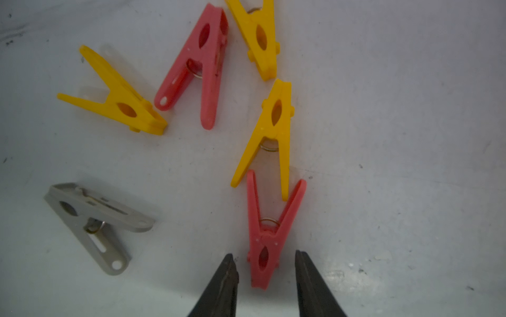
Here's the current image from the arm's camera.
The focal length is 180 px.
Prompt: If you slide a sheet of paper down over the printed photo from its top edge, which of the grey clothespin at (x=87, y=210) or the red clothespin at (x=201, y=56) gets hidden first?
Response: the red clothespin

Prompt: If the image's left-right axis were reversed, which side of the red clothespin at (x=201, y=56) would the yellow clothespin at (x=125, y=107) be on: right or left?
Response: right

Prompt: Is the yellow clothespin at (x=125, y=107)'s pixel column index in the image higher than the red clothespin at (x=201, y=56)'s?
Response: no

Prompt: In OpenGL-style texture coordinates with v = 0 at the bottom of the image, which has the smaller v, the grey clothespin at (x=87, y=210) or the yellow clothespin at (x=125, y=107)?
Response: the grey clothespin

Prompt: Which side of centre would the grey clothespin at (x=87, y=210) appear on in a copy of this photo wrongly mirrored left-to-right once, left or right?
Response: right

